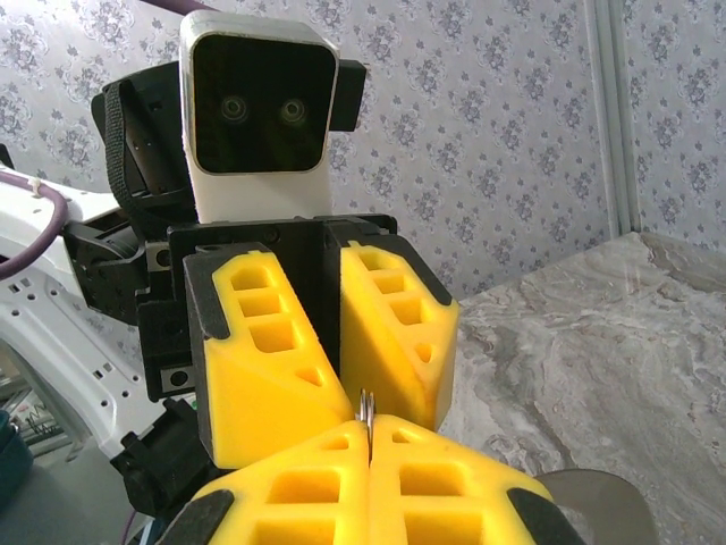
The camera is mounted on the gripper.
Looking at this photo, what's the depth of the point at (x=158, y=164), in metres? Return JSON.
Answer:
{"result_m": 0.199}
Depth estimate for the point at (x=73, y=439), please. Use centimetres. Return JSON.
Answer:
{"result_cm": 71.4}
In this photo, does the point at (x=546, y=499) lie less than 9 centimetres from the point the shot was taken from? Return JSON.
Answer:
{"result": true}
